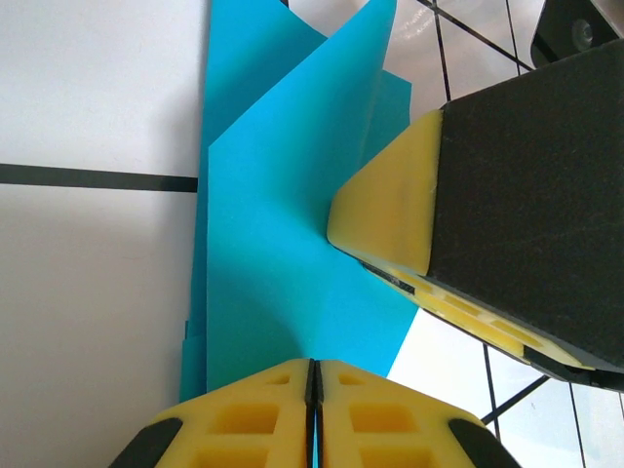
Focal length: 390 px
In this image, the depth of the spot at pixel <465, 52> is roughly 21 centimetres.
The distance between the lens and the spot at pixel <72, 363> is 8 centimetres.
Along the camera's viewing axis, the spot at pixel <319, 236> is 12 centimetres out.
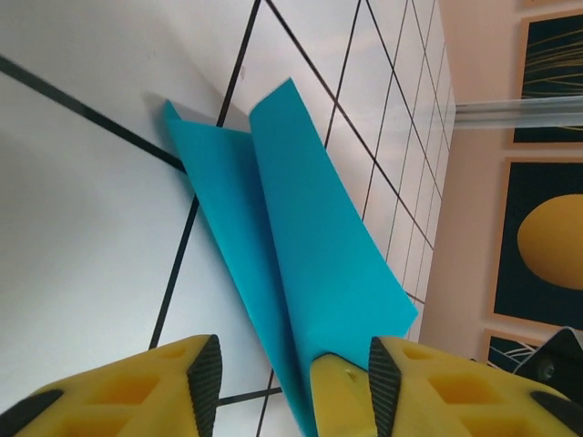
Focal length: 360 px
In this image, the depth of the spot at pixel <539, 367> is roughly 16 centimetres.
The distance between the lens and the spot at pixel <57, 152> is 11 centimetres.
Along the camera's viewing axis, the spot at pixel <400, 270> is 47 centimetres out.
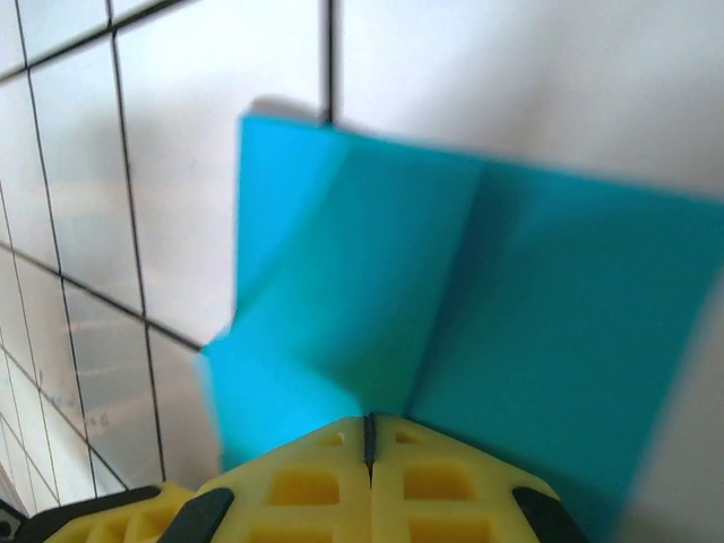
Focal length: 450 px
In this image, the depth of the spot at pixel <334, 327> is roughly 10 centimetres.
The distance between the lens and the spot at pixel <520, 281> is 7 centimetres.
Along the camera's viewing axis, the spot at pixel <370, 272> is 9 centimetres out.
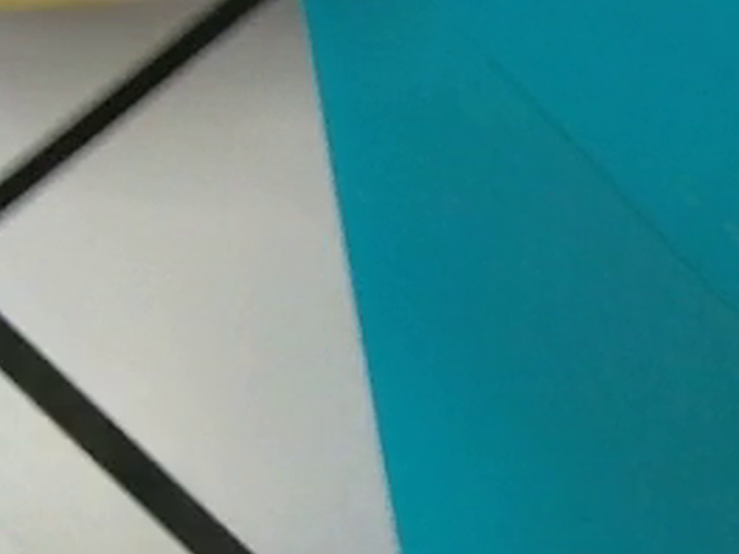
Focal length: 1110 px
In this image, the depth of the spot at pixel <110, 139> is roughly 13 centimetres.
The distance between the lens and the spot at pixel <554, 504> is 10 centimetres.
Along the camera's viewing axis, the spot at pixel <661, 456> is 11 centimetres out.
